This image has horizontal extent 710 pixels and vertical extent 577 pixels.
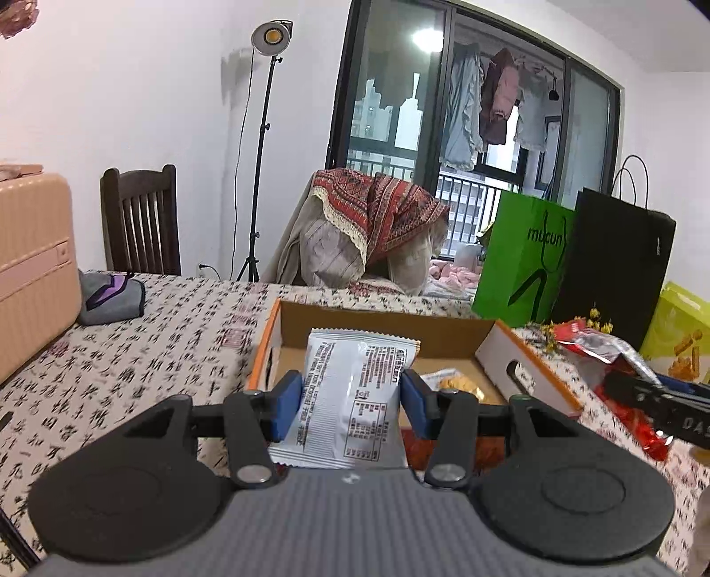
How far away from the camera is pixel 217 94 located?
1.315 meters

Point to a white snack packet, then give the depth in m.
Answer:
(352, 394), 0.139 m

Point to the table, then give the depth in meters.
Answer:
(111, 368), 0.330 meters

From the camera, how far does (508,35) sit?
5.557 ft

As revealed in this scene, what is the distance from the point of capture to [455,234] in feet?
12.200

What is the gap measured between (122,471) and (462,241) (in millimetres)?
4014

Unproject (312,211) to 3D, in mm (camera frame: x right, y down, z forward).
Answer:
(-143, -303, 1175)

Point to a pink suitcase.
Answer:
(31, 266)

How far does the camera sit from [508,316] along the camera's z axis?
24.22 inches

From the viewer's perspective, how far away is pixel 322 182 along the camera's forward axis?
117.3cm

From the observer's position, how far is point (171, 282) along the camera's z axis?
60.3cm

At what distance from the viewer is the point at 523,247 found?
55.9cm

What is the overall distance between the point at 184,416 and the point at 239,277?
5.849 feet

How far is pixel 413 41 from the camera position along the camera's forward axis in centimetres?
164.9

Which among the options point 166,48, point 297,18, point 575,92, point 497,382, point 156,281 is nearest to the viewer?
point 497,382

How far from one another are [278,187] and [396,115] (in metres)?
0.900

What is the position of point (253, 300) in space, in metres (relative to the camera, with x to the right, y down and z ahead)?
(-0.180, 0.009, 0.590)

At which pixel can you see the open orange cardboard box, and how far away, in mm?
(443, 331), 469 mm

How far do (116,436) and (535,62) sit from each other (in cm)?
360.7

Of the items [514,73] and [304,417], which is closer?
[304,417]

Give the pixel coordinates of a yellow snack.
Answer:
[457, 384]

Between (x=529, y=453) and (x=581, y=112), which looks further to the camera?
(x=581, y=112)
